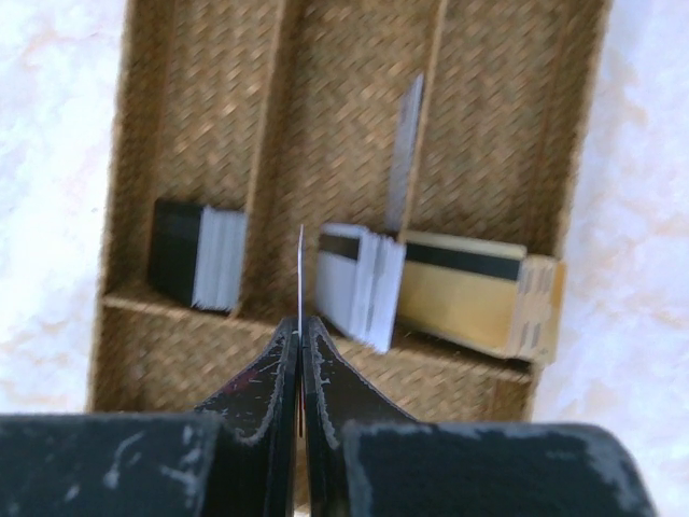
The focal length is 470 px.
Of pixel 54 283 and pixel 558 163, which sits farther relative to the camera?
pixel 54 283

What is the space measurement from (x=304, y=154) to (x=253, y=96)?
0.052m

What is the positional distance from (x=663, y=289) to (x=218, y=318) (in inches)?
11.02

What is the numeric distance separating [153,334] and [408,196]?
20.2cm

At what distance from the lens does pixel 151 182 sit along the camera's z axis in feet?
1.008

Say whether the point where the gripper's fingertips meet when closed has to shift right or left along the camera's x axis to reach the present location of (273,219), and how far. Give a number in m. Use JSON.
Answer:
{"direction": "left", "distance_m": 0.034}

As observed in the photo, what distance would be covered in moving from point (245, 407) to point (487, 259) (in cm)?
20.3

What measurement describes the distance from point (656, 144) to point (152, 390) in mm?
372

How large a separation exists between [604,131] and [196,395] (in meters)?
0.322

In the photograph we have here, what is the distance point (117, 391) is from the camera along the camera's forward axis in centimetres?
30.5

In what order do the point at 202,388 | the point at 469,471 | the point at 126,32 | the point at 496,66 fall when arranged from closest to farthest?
the point at 469,471 < the point at 126,32 < the point at 496,66 < the point at 202,388

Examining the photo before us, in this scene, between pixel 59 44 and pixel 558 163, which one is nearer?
pixel 558 163

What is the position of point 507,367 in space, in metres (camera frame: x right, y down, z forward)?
(0.087, 0.059, 0.255)

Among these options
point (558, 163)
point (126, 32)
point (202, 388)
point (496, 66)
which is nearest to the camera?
point (126, 32)

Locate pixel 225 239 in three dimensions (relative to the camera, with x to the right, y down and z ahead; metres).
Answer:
(-0.065, -0.010, 0.250)

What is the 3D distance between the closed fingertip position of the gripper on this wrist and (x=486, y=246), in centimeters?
14.4

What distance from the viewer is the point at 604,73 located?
30.1 centimetres

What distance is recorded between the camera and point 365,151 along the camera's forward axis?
30.6 centimetres

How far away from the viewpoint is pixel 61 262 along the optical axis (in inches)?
12.63

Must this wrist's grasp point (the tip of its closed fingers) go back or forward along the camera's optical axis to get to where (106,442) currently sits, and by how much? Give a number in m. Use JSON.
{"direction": "back", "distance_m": 0.117}

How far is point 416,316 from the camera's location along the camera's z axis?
0.942ft

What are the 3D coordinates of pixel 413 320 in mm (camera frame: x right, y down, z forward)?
(42, 38, 288)

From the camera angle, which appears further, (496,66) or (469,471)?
(496,66)

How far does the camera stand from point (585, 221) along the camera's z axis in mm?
307

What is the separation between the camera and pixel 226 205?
0.312 metres

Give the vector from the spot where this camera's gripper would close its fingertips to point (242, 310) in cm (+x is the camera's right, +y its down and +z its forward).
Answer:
(-4.8, 1.0, 13.1)

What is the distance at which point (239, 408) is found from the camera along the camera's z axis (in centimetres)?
7.6
